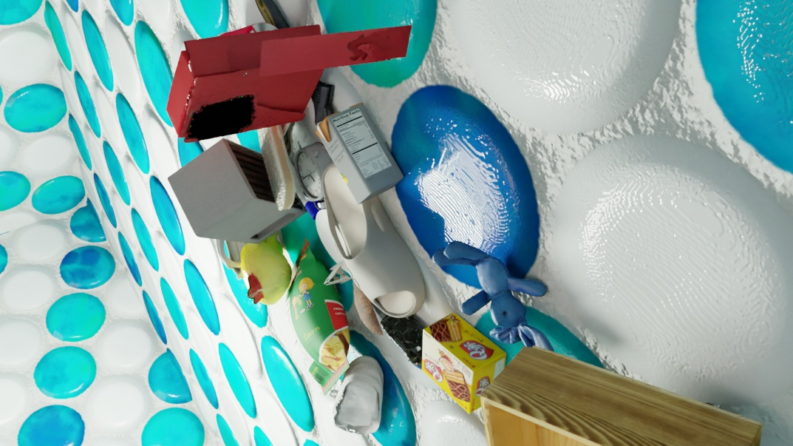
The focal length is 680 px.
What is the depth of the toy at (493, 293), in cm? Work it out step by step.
Opposite edges: (434, 252), (552, 349)
Actual size ≈ 18.3 cm
Size in pixels = √((552 - 434)² + (349 - 252)²) = 153 px
Distance = focal length · actual size / size in pixels = 680 · 18.3 / 153 = 81.3 cm
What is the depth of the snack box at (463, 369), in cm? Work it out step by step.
Opposite edges: (424, 328), (487, 387)
Actual size ≈ 11.8 cm
Size in pixels = √((487 - 424)² + (387 - 328)²) = 86 px
Distance = focal length · actual size / size in pixels = 680 · 11.8 / 86 = 93.3 cm
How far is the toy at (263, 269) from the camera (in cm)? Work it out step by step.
Opposite edges: (252, 243), (271, 305)
Actual size ≈ 12.8 cm
Size in pixels = √((271 - 252)² + (305 - 243)²) = 65 px
Distance = focal length · actual size / size in pixels = 680 · 12.8 / 65 = 133.9 cm
